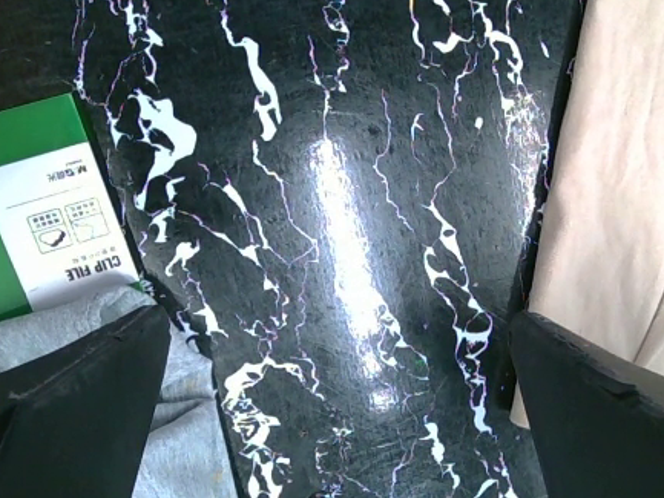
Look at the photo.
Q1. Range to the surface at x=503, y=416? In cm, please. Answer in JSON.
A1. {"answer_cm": 38.4}

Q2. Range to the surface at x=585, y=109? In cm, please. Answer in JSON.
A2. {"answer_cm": 34.9}

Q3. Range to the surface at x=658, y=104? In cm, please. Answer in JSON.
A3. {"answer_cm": 36.0}

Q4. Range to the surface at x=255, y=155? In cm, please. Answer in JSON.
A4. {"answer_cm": 31.6}

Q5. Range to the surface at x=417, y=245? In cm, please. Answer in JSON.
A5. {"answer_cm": 34.8}

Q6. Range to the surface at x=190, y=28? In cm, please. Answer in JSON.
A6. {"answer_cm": 29.8}

